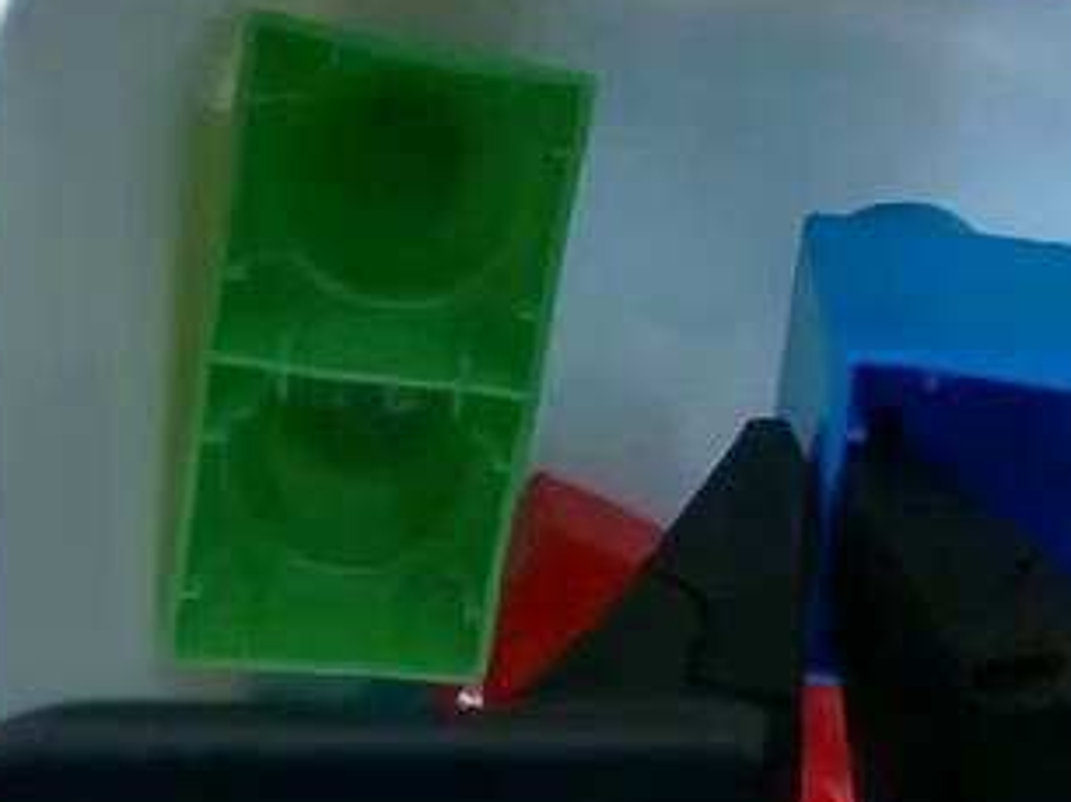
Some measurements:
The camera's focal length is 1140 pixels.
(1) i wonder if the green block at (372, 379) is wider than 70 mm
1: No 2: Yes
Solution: 1: No
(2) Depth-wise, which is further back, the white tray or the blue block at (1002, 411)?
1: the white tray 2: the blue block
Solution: 2: the blue block
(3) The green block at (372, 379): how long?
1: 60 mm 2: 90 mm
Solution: 1: 60 mm
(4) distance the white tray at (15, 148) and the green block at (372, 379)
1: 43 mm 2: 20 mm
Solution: 1: 43 mm
